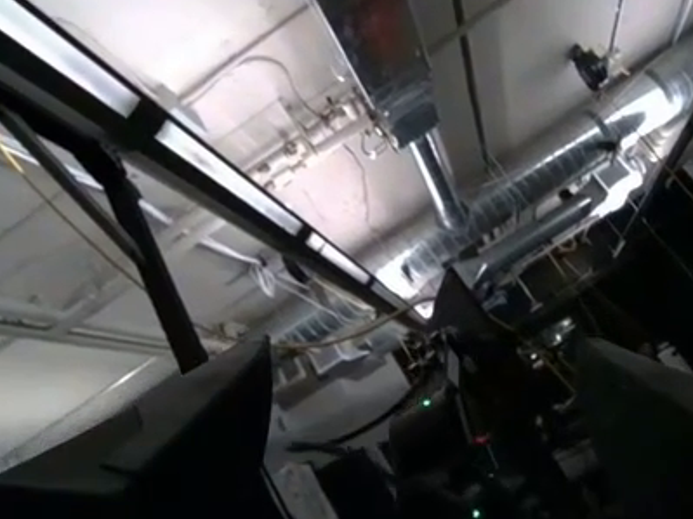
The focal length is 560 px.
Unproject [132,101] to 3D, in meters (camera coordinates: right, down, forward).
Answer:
(-0.549, -0.408, 1.489)

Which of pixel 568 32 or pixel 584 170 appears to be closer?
pixel 568 32

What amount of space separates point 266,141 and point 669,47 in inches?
122.28

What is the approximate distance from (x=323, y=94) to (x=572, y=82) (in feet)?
6.732

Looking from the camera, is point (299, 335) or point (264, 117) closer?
point (264, 117)

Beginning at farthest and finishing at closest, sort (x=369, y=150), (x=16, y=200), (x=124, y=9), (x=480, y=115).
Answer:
1. (x=480, y=115)
2. (x=369, y=150)
3. (x=16, y=200)
4. (x=124, y=9)

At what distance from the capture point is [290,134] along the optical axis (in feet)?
10.135

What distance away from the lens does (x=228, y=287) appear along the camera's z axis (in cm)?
402.8

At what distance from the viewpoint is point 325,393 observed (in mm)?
5356

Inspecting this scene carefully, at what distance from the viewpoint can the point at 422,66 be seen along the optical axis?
266.7 centimetres

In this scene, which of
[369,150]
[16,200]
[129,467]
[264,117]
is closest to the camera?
[129,467]

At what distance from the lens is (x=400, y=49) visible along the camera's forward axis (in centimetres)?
249.9

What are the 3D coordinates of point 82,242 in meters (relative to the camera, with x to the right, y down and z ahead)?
(-1.363, -0.090, 3.005)

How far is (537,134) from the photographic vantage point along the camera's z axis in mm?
4358

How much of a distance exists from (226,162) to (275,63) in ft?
2.919

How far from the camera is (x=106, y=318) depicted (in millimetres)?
3577

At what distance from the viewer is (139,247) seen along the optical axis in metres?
0.914

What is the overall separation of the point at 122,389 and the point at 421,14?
3532mm

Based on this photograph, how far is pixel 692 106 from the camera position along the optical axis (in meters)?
4.148

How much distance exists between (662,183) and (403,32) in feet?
11.682

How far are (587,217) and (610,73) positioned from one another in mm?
1549

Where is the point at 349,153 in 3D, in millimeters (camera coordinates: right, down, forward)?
(26, -647, 3467)

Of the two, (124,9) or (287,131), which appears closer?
(124,9)
